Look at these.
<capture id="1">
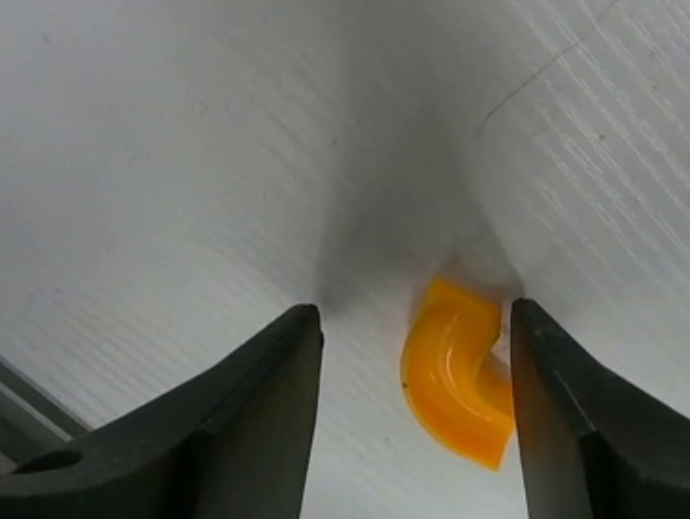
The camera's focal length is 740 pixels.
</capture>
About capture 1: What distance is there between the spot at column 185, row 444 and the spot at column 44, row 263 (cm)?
9.8
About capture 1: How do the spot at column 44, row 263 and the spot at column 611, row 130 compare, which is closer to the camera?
spot at column 611, row 130
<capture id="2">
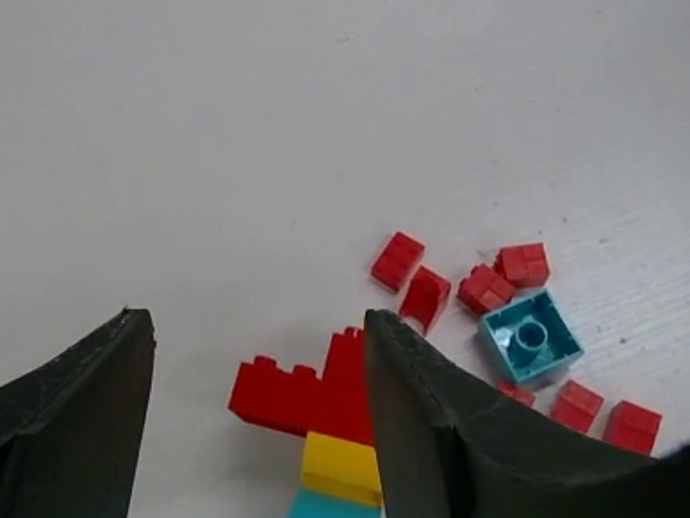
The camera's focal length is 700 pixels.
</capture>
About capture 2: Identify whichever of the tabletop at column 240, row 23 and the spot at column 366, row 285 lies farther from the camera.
tabletop at column 240, row 23
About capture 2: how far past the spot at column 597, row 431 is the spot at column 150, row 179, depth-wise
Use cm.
6.1
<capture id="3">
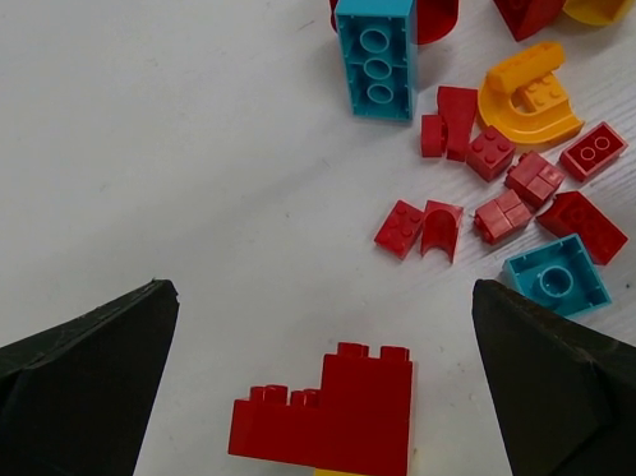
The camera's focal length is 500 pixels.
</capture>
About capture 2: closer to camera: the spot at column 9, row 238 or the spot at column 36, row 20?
spot at column 9, row 238
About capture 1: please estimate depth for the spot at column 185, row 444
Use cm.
8.4
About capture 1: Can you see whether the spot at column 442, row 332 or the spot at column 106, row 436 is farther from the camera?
spot at column 442, row 332
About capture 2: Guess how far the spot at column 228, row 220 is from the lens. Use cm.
35.6
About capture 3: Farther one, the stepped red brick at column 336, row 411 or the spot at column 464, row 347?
spot at column 464, row 347
